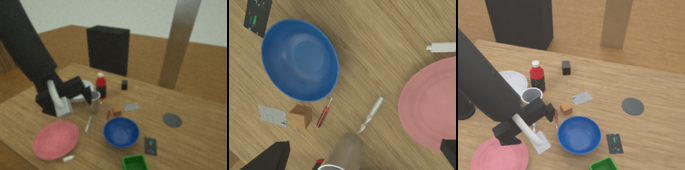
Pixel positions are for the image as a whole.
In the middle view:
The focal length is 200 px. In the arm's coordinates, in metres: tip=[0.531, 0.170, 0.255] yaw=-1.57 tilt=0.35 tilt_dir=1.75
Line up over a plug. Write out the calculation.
Plug: at (442, 47)
Going straight down, the gripper lands at: (398, 38)
Gap right in the image ≈ 0.068 m
Gap up in the image ≈ -0.008 m
Image right, in the arm's axes = (cos(yaw), sin(yaw)) = (cos(-1.57), sin(-1.57)) = (0.001, -1.000)
Image up, in the arm's axes = (-sin(yaw), cos(yaw)) = (1.000, 0.001)
Move = gap right · image right + gap up · image up = 0.068 · (0.001, -1.000) + (-0.008) · (1.000, 0.001) = (-0.008, -0.068) m
New position = tip + move = (0.531, 0.170) + (-0.008, -0.068) = (0.523, 0.102) m
Length of the move = √((-0.008)² + (-0.068)²) = 0.068 m
Already lined up (within 0.02 m)? 0.068 ≥ 0.02, so no
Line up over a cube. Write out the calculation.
Cube: at (301, 116)
Going straight down, the gripper lands at: (398, 38)
Gap right in the image ≈ -0.187 m
Gap up in the image ≈ -0.181 m
Image right, in the arm's axes = (cos(yaw), sin(yaw)) = (cos(-1.57), sin(-1.57)) = (0.001, -1.000)
Image up, in the arm's axes = (-sin(yaw), cos(yaw)) = (1.000, 0.001)
Move = gap right · image right + gap up · image up = -0.187 · (0.001, -1.000) + (-0.181) · (1.000, 0.001) = (-0.181, 0.187) m
New position = tip + move = (0.531, 0.170) + (-0.181, 0.187) = (0.350, 0.357) m
Length of the move = √((-0.181)² + 0.187²) = 0.260 m
Already lined up (within 0.02 m)? 0.260 ≥ 0.02, so no
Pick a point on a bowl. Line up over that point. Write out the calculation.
Bowl: at (300, 60)
Going straight down, the gripper lands at: (398, 38)
Gap right in the image ≈ -0.195 m
Gap up in the image ≈ -0.058 m
Image right, in the arm's axes = (cos(yaw), sin(yaw)) = (cos(-1.57), sin(-1.57)) = (0.001, -1.000)
Image up, in the arm's axes = (-sin(yaw), cos(yaw)) = (1.000, 0.001)
Move = gap right · image right + gap up · image up = -0.195 · (0.001, -1.000) + (-0.058) · (1.000, 0.001) = (-0.058, 0.195) m
New position = tip + move = (0.531, 0.170) + (-0.058, 0.195) = (0.473, 0.365) m
Length of the move = √((-0.058)² + 0.195²) = 0.203 m
Already lined up (within 0.02 m)? 0.203 ≥ 0.02, so no
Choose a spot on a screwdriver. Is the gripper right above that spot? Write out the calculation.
Screwdriver: at (324, 114)
Going straight down, the gripper lands at: (398, 38)
Gap right in the image ≈ -0.144 m
Gap up in the image ≈ -0.185 m
Image right, in the arm's axes = (cos(yaw), sin(yaw)) = (cos(-1.57), sin(-1.57)) = (0.001, -1.000)
Image up, in the arm's axes = (-sin(yaw), cos(yaw)) = (1.000, 0.001)
Move = gap right · image right + gap up · image up = -0.144 · (0.001, -1.000) + (-0.185) · (1.000, 0.001) = (-0.185, 0.144) m
New position = tip + move = (0.531, 0.170) + (-0.185, 0.144) = (0.346, 0.314) m
Length of the move = √((-0.185)² + 0.144²) = 0.234 m
Lined up (within 0.02 m)? 0.234 ≥ 0.02, so no
